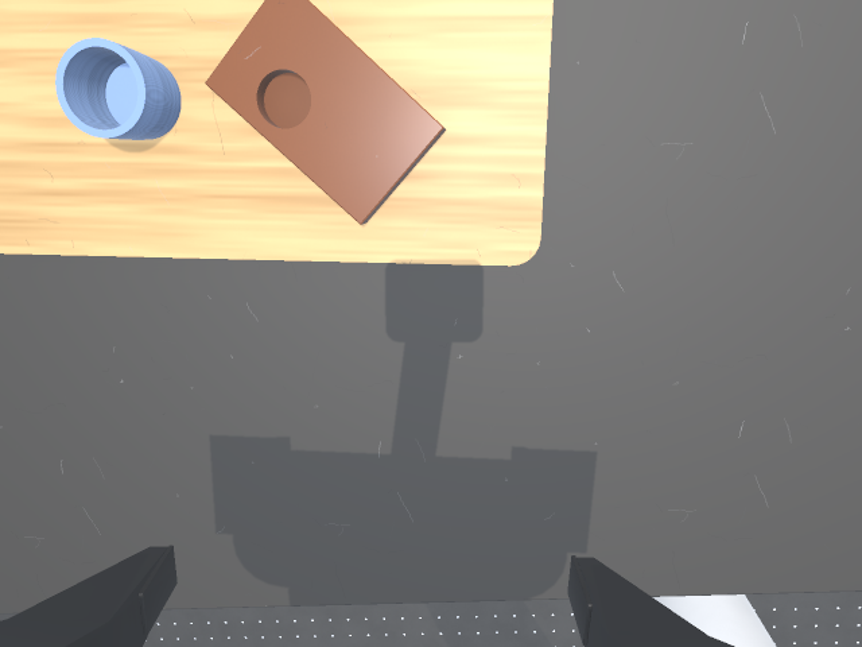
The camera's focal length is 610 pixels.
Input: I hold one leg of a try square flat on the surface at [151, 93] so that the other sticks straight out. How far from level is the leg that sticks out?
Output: About 1 degree
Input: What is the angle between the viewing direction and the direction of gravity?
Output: About 14 degrees
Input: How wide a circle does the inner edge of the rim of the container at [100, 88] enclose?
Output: About 3cm
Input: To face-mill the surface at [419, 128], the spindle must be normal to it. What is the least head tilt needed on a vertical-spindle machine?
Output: About 0 degrees
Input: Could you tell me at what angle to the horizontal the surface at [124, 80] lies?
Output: About 0 degrees
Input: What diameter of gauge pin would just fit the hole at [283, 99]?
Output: About 2cm
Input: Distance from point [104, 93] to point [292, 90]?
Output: About 8cm
